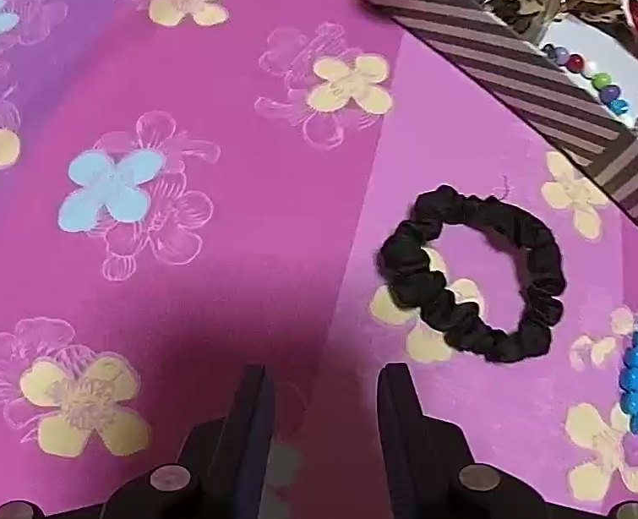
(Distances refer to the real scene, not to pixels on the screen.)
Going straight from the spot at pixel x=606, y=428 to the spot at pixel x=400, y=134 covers 0.143 m.
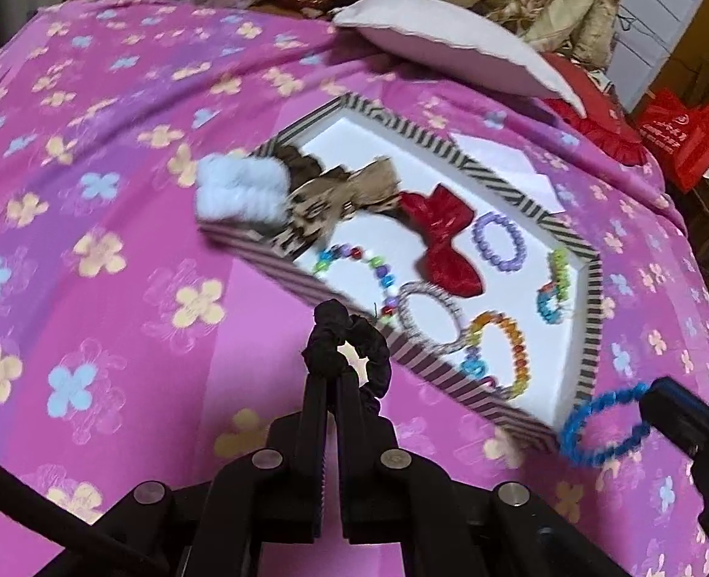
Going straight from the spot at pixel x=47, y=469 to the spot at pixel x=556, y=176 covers 0.657 m.
